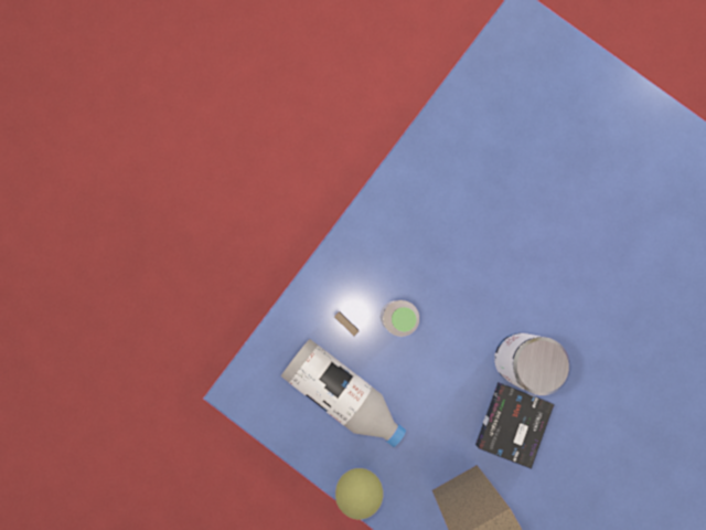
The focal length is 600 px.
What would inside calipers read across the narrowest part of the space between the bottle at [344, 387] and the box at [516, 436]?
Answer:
~10.6 centimeters.
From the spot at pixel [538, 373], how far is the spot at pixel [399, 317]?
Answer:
~19.6 centimeters.
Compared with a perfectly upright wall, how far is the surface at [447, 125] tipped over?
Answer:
~90 degrees.
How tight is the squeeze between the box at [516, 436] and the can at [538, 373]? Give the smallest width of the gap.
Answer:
~0.6 centimeters.
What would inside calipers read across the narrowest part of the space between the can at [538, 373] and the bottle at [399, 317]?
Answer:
~12.9 centimeters.
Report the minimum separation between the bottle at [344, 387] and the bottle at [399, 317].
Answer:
~7.6 centimeters.
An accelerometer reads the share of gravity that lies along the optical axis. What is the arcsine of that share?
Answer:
~86 degrees.
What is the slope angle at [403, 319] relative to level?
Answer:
~0 degrees.
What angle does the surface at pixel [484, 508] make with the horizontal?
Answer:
~90 degrees.
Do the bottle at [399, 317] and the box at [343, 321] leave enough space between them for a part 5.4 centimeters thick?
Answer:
No.
